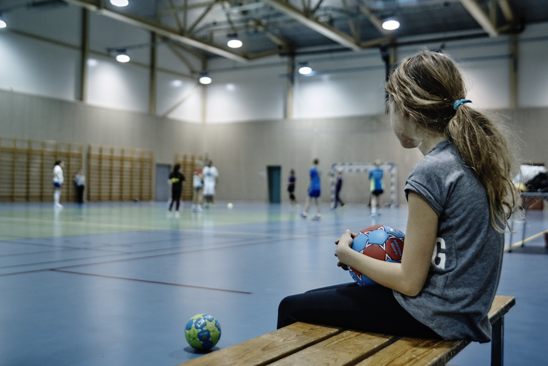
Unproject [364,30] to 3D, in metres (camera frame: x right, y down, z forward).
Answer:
(4.76, -7.97, 25.06)

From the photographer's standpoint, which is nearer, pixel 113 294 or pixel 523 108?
pixel 113 294

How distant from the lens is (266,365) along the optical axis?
1.49 metres

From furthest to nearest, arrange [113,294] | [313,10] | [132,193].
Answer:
[132,193] → [313,10] → [113,294]

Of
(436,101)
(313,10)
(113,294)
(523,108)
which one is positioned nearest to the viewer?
(436,101)

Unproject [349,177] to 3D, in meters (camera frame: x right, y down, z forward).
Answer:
(4.33, -0.32, 27.36)

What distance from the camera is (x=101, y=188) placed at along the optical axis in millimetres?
25297

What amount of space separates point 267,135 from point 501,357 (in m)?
27.5

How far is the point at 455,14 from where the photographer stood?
22.2 m

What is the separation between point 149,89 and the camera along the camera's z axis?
27625mm

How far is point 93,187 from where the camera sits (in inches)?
982

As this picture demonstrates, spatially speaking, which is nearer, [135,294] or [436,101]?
[436,101]

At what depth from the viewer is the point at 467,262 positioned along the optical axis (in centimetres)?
160

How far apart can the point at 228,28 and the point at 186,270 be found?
834 inches

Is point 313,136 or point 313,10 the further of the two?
point 313,136

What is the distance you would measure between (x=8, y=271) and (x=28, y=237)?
132 inches

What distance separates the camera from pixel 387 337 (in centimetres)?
177

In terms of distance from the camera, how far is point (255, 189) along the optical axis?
3027 centimetres

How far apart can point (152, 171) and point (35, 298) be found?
25021 mm

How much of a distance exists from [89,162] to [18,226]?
15.6m

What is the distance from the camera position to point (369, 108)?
26359 millimetres

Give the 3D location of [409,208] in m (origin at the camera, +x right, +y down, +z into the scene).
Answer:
(0.43, 0.08, 1.52)

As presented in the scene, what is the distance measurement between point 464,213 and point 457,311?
335mm
